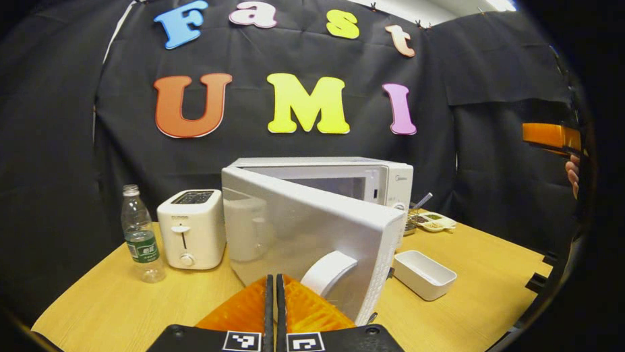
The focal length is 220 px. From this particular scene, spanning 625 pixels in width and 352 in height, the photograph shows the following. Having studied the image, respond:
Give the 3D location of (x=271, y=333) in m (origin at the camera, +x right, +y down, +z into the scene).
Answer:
(-0.015, 0.078, 0.069)

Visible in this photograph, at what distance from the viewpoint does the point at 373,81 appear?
2.922ft

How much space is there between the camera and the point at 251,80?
0.747 metres

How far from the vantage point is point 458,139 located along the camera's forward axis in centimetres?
99.7

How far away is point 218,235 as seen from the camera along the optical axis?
0.412 meters

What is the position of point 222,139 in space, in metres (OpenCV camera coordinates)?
(-0.321, -0.152, 0.723)

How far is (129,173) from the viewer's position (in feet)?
1.904

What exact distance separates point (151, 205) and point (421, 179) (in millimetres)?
1203

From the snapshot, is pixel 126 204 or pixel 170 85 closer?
pixel 126 204

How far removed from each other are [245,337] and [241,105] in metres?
0.815

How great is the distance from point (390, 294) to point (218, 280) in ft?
1.086

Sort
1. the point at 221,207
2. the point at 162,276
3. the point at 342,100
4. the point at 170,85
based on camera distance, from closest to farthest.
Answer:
the point at 162,276
the point at 221,207
the point at 170,85
the point at 342,100

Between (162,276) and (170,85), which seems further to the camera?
(170,85)

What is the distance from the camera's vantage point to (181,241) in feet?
1.146

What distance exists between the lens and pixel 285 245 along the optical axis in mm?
192

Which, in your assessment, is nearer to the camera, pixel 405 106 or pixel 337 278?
pixel 337 278

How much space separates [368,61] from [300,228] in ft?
3.336

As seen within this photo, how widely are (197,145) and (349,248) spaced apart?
2.379 ft

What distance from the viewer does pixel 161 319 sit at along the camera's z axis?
195 mm

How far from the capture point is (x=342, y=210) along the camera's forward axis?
143 millimetres

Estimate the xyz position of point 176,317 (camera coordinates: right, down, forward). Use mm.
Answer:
(-198, 250, 213)

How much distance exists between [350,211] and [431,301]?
1.091 ft

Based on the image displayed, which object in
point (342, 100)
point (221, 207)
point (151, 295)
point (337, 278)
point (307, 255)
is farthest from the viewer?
point (342, 100)
